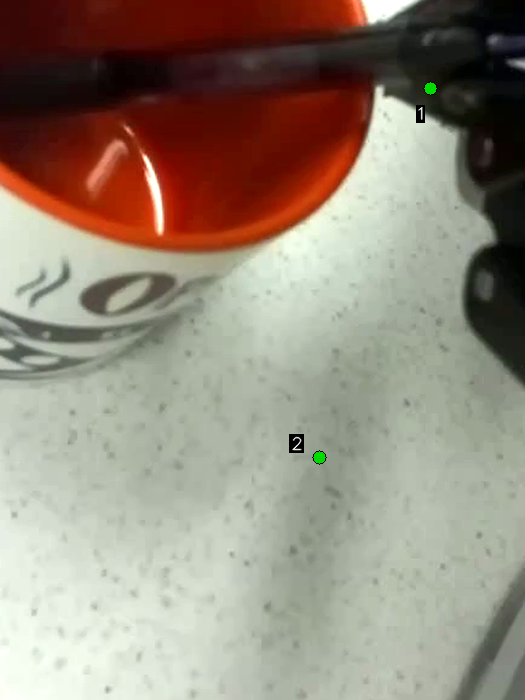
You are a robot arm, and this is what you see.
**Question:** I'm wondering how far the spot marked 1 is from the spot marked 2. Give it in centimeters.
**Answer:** 12.4 cm

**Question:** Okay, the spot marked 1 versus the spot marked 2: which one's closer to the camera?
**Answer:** the spot marked 1

